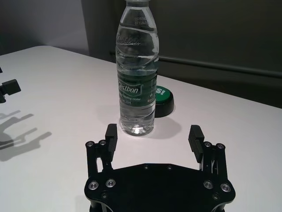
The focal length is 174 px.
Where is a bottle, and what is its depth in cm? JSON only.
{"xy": [137, 75], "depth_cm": 24.1}
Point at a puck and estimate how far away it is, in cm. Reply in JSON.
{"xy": [164, 99], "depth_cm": 35.3}
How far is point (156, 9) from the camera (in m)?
0.84
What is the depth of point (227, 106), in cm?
39.9
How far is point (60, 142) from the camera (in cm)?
30.0
